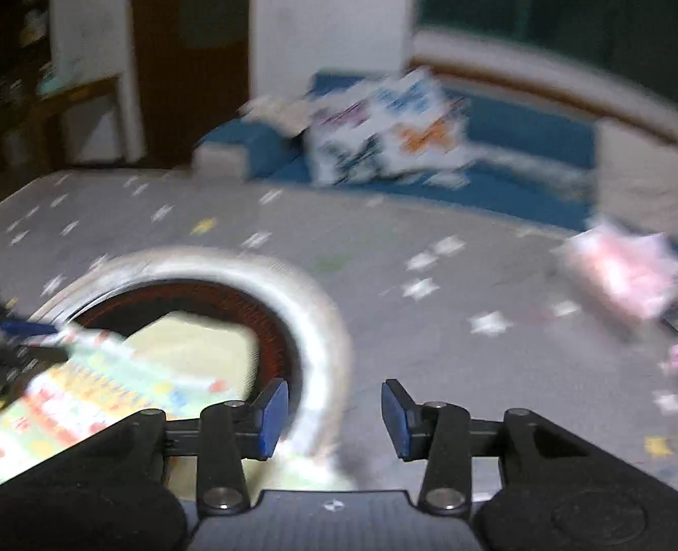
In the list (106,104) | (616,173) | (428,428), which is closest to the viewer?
(428,428)

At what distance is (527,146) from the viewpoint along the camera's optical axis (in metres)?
1.553

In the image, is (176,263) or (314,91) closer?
(176,263)

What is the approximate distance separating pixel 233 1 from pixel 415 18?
1131 mm

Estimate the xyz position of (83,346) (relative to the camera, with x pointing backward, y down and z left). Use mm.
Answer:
(-251, 54, 205)

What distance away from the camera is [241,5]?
167.9 cm

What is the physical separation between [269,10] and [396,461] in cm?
209.5

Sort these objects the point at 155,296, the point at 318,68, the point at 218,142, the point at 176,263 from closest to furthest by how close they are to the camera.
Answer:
1. the point at 155,296
2. the point at 176,263
3. the point at 218,142
4. the point at 318,68

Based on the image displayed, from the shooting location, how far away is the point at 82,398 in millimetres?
207

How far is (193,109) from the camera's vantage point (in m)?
2.112

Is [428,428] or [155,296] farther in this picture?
[155,296]

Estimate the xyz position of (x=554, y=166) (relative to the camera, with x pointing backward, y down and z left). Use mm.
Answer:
(-1545, -532, -1025)

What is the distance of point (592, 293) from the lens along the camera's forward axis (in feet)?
1.095

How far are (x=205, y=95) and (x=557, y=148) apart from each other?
6.512 feet

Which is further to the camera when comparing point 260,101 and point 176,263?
point 260,101

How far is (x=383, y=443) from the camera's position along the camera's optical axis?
0.216m

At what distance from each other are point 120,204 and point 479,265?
1.598ft

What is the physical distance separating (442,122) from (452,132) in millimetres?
62

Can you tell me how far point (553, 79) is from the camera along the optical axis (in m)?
1.834

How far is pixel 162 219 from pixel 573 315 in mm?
487

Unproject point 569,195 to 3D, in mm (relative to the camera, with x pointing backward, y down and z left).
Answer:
(-1550, -395, -1103)

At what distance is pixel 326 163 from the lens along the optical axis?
1384mm

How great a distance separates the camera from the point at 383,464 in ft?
0.669
